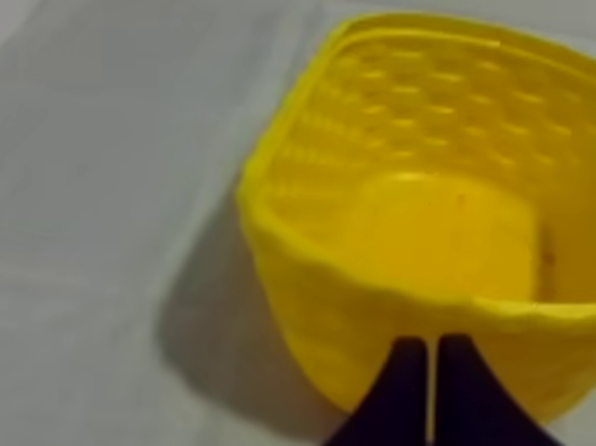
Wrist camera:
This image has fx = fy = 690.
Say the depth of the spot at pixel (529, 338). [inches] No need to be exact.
That's 9 in.
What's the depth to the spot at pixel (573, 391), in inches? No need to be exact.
Its depth is about 10 in.
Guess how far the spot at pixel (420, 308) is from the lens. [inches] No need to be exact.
Approximately 9 in.
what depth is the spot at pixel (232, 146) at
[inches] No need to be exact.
Around 19 in.
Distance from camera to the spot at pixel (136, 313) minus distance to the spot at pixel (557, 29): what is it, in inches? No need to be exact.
Around -11 in, I think.
